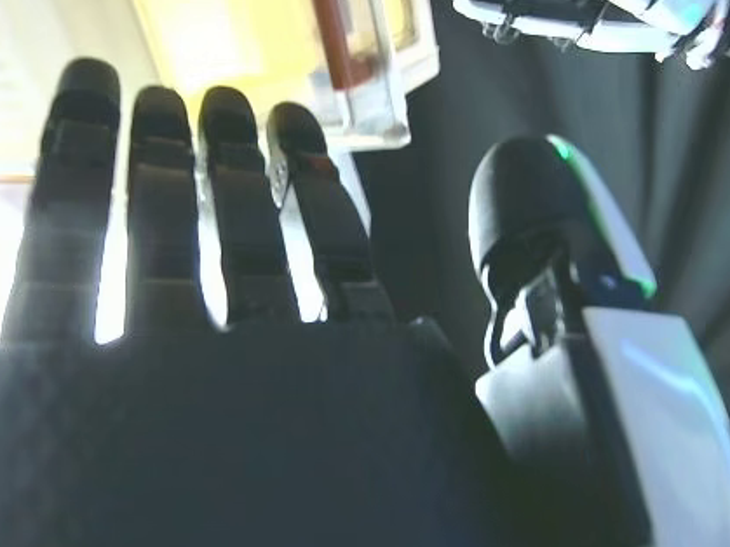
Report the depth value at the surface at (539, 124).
30.8 in
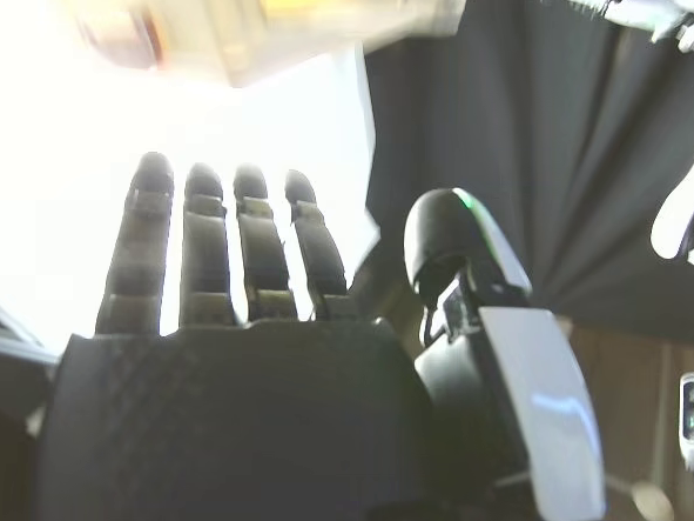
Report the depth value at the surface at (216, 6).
6.1 in
